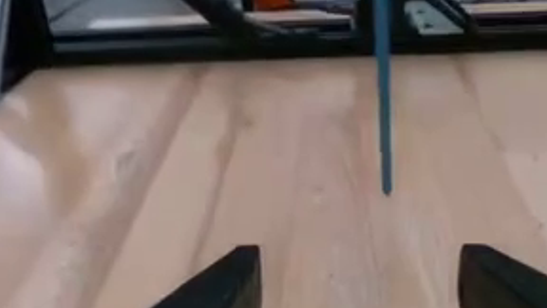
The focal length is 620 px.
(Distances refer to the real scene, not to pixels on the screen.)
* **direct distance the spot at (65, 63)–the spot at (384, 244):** 45cm.
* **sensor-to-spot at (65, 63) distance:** 65cm.
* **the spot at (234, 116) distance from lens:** 51cm.
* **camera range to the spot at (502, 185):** 38cm.
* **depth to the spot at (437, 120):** 47cm.
